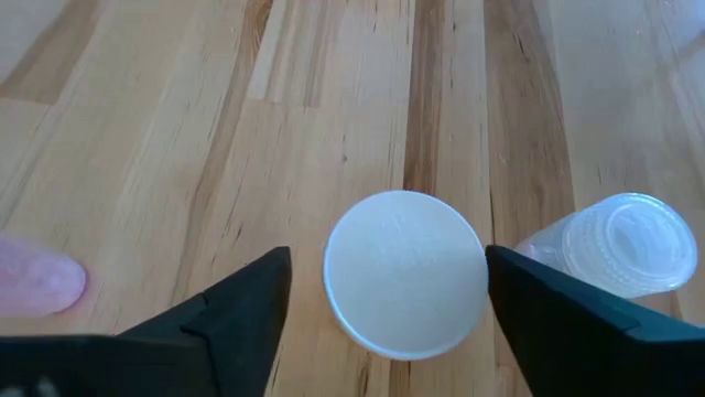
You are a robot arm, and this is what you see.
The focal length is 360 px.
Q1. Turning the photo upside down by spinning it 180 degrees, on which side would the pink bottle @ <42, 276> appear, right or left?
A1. Right.

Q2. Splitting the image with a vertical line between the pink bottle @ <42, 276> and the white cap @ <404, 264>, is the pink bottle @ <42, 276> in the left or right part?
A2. Left.

